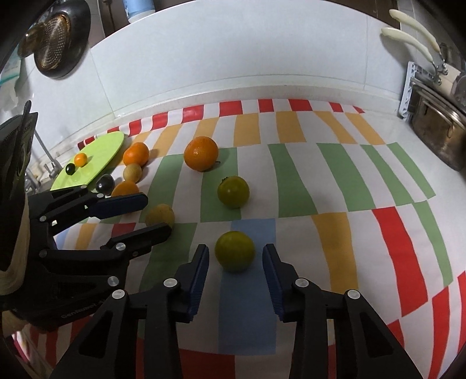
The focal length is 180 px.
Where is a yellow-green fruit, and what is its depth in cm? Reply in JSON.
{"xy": [234, 251], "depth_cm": 11.6}
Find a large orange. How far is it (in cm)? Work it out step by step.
Position in the image: (201, 153)
Opposite edges: (190, 168), (213, 140)
Size in pixels = √((213 − 190)² + (168 − 140)²) = 36 px
Actual size ≈ 4.0 cm
Distance = focal length × actual size ÷ size in pixels = 180 × 4.0 ÷ 36 = 20.0 cm
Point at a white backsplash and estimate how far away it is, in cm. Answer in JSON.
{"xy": [233, 73], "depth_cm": 27.9}
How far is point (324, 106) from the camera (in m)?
0.284
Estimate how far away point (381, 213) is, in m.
0.136
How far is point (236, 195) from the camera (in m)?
0.152
